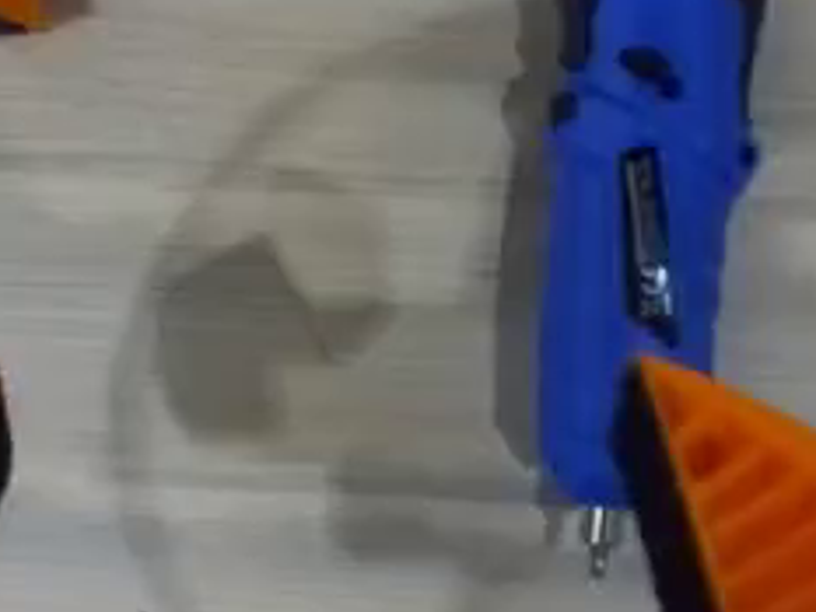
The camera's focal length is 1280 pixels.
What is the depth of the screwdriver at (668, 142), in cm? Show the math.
Actual size ~ 5.2 cm
Edge pixels: (548, 136), (754, 147)
Size in the image = sqrt((754 - 548)**2 + (147 - 136)**2) = 206 px
Depth = focal length * actual size / size in the image = 1280 * 5.2 / 206 = 32.3 cm
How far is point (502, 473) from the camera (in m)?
0.38
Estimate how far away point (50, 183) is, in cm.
36.9
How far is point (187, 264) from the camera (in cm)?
37.1
